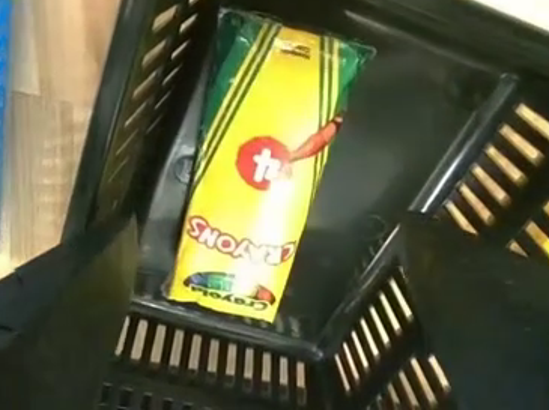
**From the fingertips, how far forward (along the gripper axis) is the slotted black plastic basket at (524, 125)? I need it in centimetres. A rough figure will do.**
2

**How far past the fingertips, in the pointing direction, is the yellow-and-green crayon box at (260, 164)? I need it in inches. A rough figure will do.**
1

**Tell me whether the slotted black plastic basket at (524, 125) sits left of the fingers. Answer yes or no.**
No

